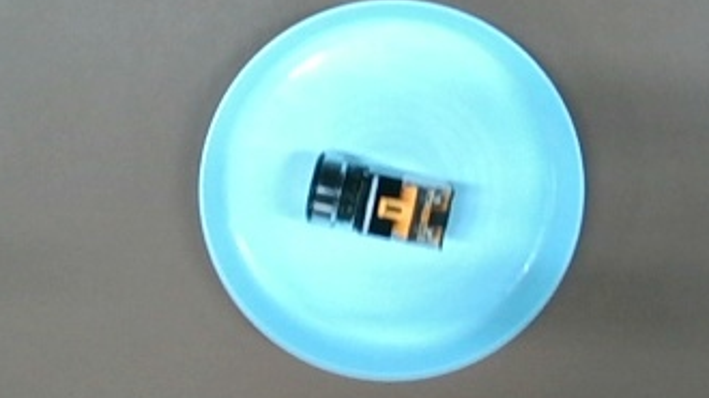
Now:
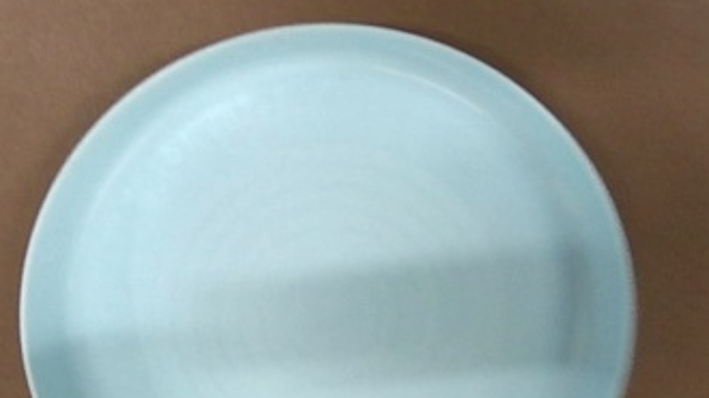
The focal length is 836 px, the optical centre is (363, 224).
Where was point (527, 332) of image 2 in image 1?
[513, 210]
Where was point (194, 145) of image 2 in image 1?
[321, 59]
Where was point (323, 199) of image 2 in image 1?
[395, 104]
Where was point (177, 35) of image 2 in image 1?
out of view
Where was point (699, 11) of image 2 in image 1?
[647, 18]
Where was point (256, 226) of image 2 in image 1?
[351, 117]
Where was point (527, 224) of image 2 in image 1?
[521, 138]
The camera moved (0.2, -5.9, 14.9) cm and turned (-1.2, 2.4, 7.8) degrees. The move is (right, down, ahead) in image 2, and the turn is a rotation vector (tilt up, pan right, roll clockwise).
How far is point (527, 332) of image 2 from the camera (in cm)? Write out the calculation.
In image 1: (513, 210)
Lens distortion: small
With the camera's turn undone = (513, 210) rotated by (1.2, -2.4, -7.8) degrees = (473, 175)
Disparity in y = 175 - 332 = -157 px
Pixels from centre = 175 - 224 = -49 px
Depth = (focal length * move down - pixels from centre * move ahead) / disparity = (836 * (-5.9) - (-49) * 14.9) / (-157) = (-4932.4 - (-730.1)) / (-157) = -4202.3 / (-157) = 26.8 cm
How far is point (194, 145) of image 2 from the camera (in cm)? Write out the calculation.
In image 1: (321, 59)
Lens distortion: small
With the camera's turn undone = (321, 59) rotated by (1.2, -2.4, -7.8) degrees = (262, 50)
Disparity in y = 50 - 145 = -95 px
Pixels from centre = 50 - 224 = -174 px
Depth = (focal length * move down - pixels from centre * move ahead) / disparity = (836 * (-5.9) - (-174) * 14.9) / (-95) = (-4932.4 - (-2592.6)) / (-95) = -2339.8 / (-95) = 24.6 cm
